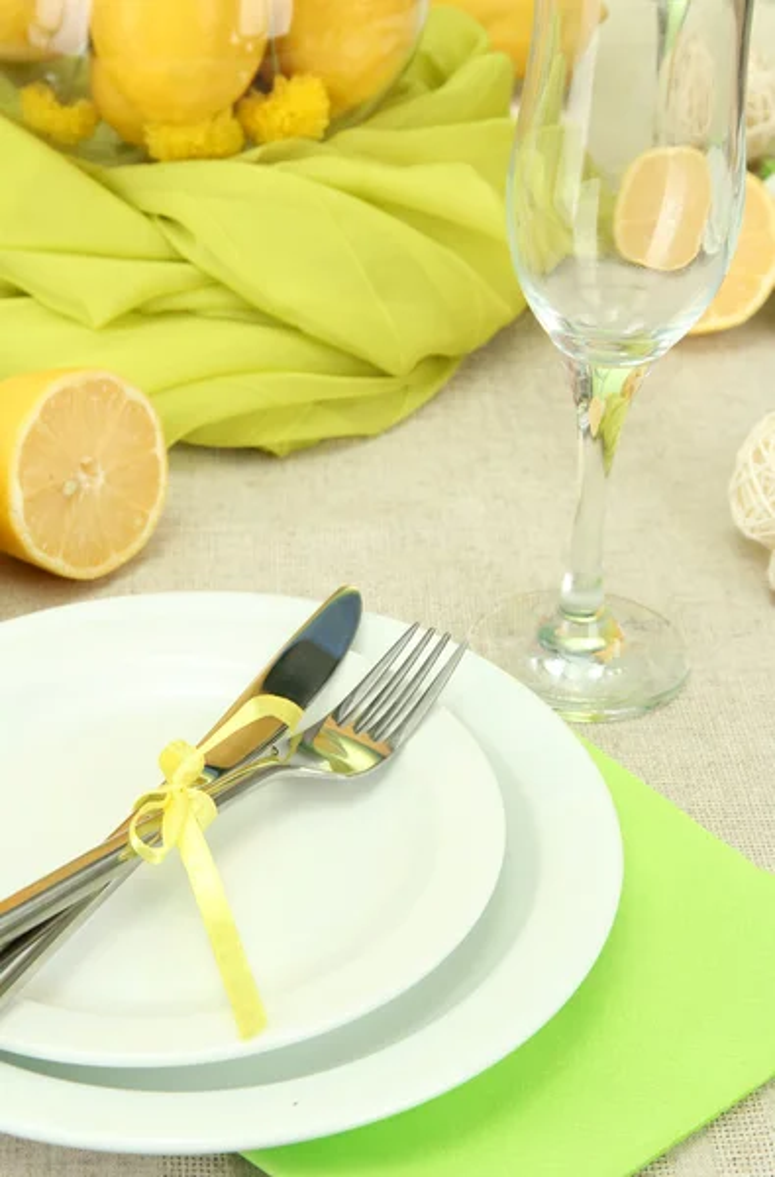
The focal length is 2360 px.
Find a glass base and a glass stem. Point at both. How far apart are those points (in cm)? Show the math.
Glass base: at (587, 656), depth ≈ 77.1 cm
Glass stem: at (593, 481), depth ≈ 74.9 cm
Difference across the image ≈ 5.6 cm
Depth difference = 77.1 - 74.9 = 2.2 cm
Total distance = sqrt(difference across the image^2 + depth difference^2) = sqrt(5.6^2 + 2.2^2) = 6.0 cm
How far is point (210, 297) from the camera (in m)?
0.908
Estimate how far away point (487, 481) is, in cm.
89.6
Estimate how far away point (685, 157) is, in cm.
67.7
